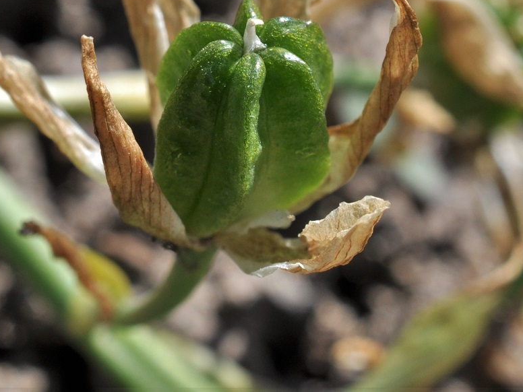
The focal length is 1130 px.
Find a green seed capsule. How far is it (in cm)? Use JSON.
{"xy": [242, 118], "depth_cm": 5.4}
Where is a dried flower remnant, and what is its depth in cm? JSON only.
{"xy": [154, 35], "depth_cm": 6.4}
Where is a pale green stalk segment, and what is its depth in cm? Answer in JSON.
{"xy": [169, 287], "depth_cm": 6.3}
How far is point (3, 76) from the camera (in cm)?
5.9
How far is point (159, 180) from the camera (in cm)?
5.8
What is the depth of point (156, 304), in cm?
6.5
